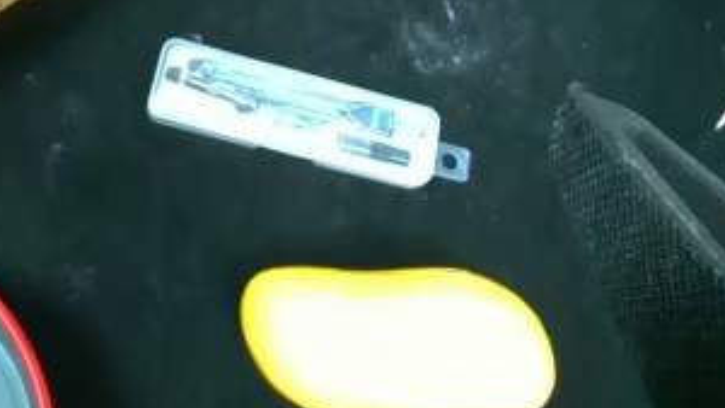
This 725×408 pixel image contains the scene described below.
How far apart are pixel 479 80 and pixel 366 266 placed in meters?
0.11

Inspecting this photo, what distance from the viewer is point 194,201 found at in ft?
1.05

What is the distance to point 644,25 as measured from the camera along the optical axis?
1.380 ft

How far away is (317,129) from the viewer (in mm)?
335

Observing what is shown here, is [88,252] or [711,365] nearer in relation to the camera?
[711,365]

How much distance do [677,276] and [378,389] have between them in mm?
195

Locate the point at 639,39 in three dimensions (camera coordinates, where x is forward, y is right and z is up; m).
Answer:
(0.417, 0.133, 0.082)

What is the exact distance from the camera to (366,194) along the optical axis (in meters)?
0.35

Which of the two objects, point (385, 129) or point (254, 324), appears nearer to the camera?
point (254, 324)

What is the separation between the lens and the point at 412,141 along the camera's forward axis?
0.35 m

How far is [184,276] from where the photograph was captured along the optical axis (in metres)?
0.31

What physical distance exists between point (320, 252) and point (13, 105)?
14.3cm

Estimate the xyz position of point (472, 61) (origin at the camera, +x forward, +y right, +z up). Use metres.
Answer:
(0.382, 0.049, 0.067)

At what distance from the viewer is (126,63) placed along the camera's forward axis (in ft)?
1.06

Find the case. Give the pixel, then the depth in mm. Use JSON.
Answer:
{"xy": [293, 117], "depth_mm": 333}

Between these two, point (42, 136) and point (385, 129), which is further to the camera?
point (385, 129)

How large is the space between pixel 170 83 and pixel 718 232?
254 millimetres

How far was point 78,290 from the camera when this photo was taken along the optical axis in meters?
0.29

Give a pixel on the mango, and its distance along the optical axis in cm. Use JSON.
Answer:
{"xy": [399, 346], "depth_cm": 29.0}
